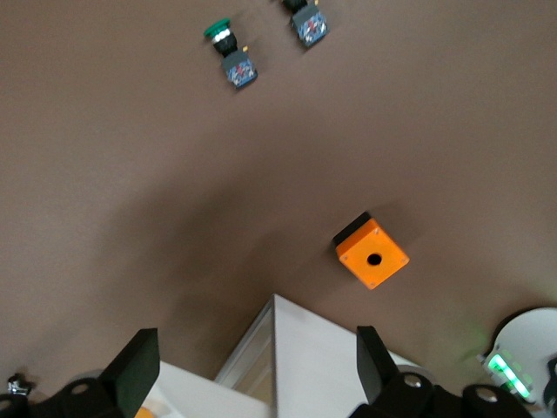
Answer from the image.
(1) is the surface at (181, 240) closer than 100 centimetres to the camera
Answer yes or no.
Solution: yes
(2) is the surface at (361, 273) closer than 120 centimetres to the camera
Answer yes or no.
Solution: yes
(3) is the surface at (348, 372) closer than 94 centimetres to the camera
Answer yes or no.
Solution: yes
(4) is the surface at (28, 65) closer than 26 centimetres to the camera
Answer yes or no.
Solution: no
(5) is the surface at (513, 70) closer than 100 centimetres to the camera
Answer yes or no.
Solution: yes
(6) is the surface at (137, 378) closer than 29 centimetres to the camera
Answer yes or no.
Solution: yes
